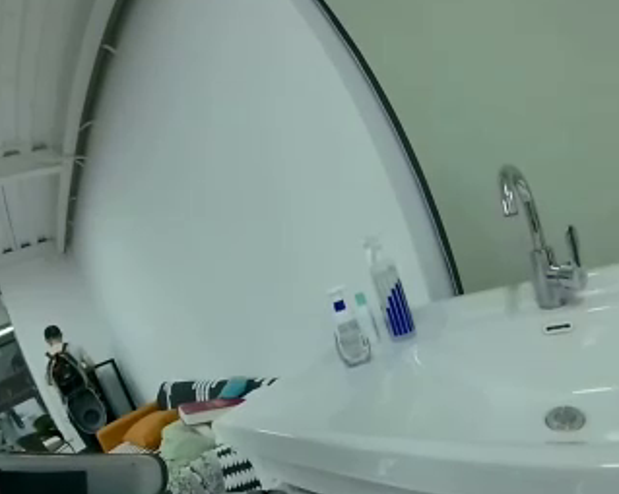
**Question:** What depth would a depth sensor at the camera report for the spot at 482,216 in inches? Round it.
**Answer:** Seen from the camera, the spot at 482,216 lies at a depth of 30 inches.

**Question:** depth from camera for the spot at 299,357
Use inches. Round it.
**Answer:** The spot at 299,357 lies at roughly 39 inches from the camera.

**Question:** Out of the spot at 389,374 and the spot at 220,285, which is closer in?
**Answer:** Between the spot at 389,374 and the spot at 220,285, the one that comes first in depth is the spot at 389,374.

**Question:** Looking at this photo, is the spot at 160,161 or the spot at 233,481 farther from where the picture was taken?
**Answer:** Checking the spot at 160,161 against the spot at 233,481, the farther from the camera turns out to be the spot at 160,161.

